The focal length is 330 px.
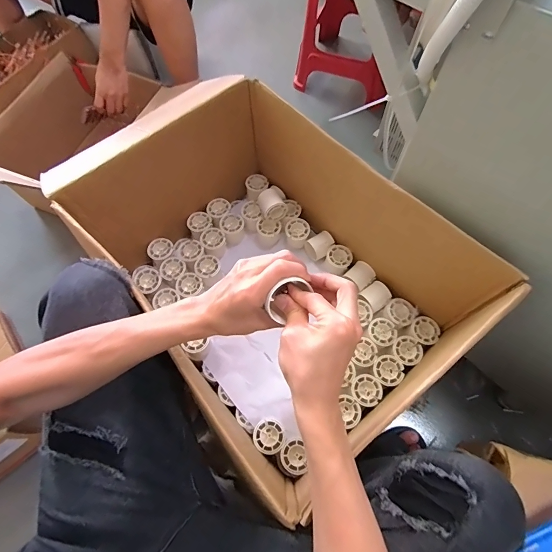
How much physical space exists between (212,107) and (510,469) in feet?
2.423

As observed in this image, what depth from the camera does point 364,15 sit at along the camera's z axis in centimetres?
43.3

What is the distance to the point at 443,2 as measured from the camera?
333 millimetres

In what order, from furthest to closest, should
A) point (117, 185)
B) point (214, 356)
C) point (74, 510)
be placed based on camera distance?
point (214, 356) → point (117, 185) → point (74, 510)

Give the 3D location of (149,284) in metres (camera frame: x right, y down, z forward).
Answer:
(-0.269, 0.018, 0.700)

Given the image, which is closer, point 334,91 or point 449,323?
point 449,323

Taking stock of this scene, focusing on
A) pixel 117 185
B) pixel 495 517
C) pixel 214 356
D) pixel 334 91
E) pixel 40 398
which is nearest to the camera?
pixel 495 517

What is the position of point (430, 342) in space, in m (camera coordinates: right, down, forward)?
(0.294, 0.126, 0.626)

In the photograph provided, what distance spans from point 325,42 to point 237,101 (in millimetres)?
1032

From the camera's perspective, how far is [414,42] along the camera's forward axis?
38.5 centimetres

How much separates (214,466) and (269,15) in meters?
1.971

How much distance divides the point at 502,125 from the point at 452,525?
70.2cm

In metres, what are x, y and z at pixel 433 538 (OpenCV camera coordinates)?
(0.141, 0.234, 0.295)

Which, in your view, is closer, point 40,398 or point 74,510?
point 40,398

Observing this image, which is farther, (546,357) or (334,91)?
(334,91)

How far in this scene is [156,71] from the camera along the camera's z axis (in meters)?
1.175

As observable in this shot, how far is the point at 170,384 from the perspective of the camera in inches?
18.01

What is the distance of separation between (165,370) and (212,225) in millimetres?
396

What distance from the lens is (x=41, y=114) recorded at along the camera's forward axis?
1011mm

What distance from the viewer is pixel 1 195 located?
1020 millimetres

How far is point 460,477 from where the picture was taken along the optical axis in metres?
0.304

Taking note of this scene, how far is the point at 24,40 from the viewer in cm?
102.4

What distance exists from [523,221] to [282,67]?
5.149 feet
